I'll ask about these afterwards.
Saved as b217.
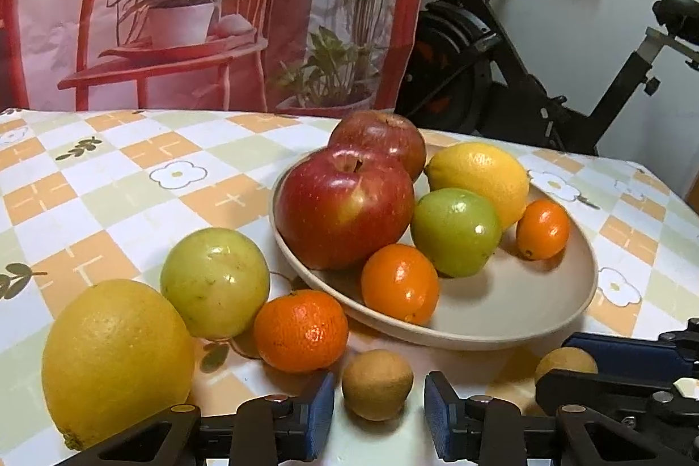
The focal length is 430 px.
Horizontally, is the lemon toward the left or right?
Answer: left
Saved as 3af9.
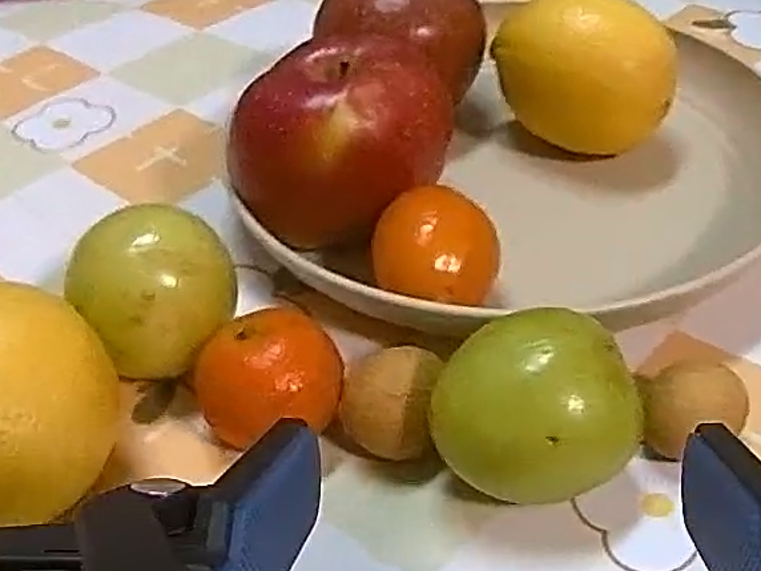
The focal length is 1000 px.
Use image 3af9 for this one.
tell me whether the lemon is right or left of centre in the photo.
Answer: right
